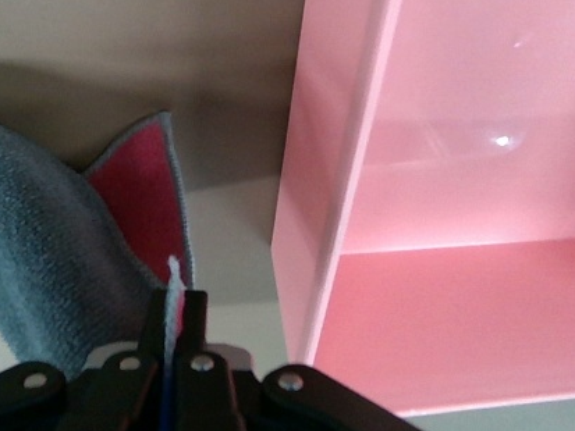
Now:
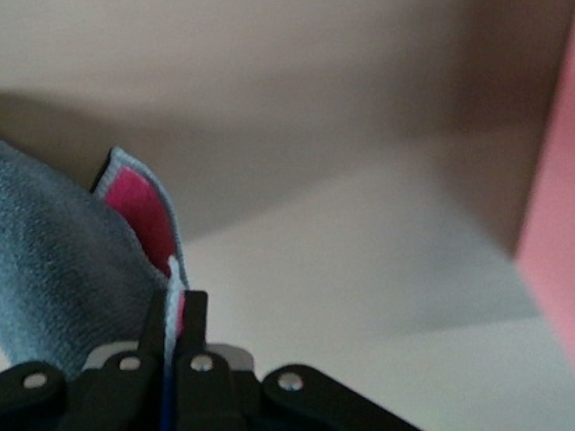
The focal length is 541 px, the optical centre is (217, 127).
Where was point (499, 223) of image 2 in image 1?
[253, 211]
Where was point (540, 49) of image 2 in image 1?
[275, 48]
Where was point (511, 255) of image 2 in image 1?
[269, 242]
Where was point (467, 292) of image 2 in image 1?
[230, 274]
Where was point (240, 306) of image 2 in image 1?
out of view
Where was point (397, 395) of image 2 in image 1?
hidden
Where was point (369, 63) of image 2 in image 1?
[101, 44]
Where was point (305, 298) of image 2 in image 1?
hidden
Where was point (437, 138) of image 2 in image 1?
[181, 125]
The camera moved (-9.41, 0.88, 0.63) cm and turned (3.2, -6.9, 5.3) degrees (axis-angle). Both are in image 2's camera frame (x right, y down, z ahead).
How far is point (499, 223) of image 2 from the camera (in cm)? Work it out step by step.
Same point in image 1: (253, 211)
Lens distortion: small
With the camera's turn undone = (253, 211) rotated by (-3.2, 6.9, -5.3) degrees = (329, 237)
Shift in x = 329 - 499 = -170 px
Pixels from centre = 329 - 217 = 112 px
Depth = (focal length * move right - pixels from centre * move ahead) / shift = (541 * (-9.41) - 112 * 0.63) / (-170) = (-5090.81 - 70.56) / (-170) = -5161.37 / (-170) = 30.4 cm
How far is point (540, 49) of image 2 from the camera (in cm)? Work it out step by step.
Same point in image 1: (275, 48)
Lens distortion: small
With the camera's turn undone = (275, 48) rotated by (-3.2, 6.9, -5.3) degrees = (335, 69)
Shift in x = 335 - 540 = -205 px
Pixels from centre = 335 - 217 = 118 px
Depth = (focal length * move right - pixels from centre * move ahead) / shift = (541 * (-9.41) - 118 * 0.63) / (-205) = (-5090.81 - 74.34) / (-205) = -5165.15 / (-205) = 25.2 cm
